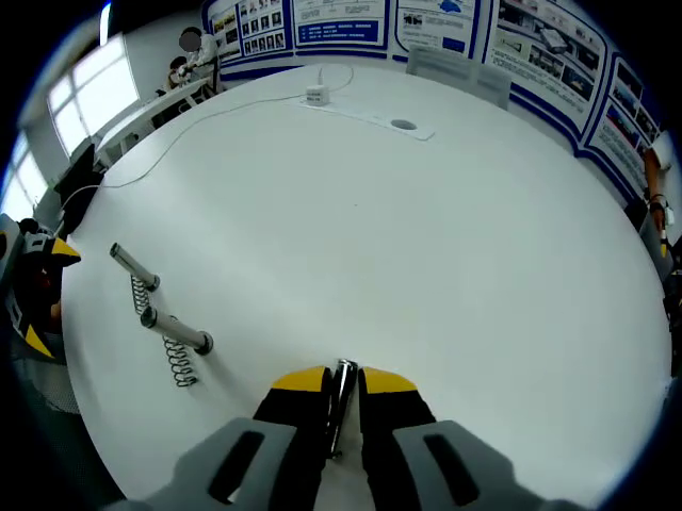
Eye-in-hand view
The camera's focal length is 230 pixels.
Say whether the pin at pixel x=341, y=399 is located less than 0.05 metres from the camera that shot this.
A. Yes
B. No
B.
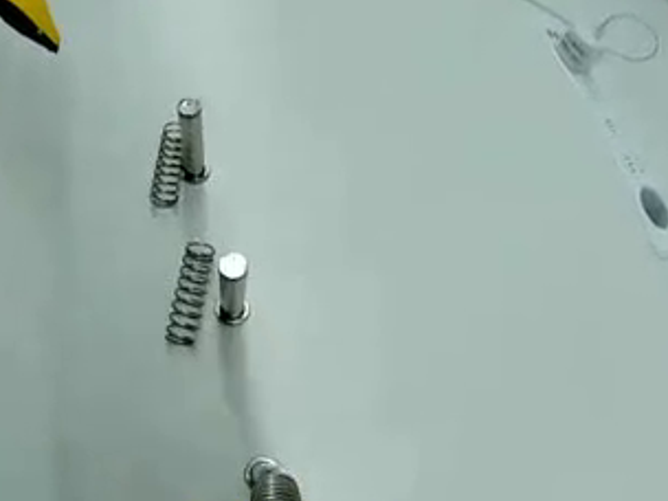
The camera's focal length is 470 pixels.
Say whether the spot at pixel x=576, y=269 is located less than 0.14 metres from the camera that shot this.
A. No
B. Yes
A.
